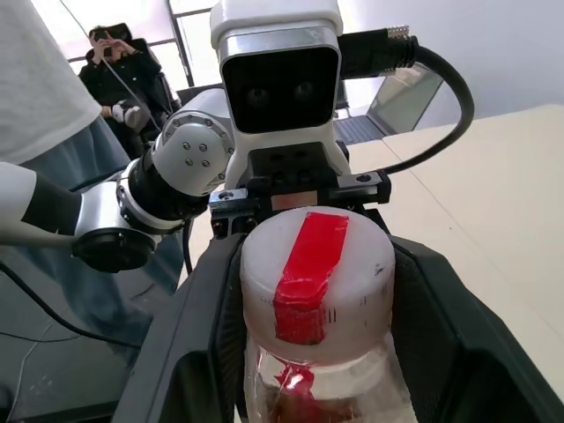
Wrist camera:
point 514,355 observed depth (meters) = 0.06
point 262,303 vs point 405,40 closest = point 262,303
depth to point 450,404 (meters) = 0.07
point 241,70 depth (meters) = 0.11
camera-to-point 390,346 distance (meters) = 0.09
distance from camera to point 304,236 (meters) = 0.08
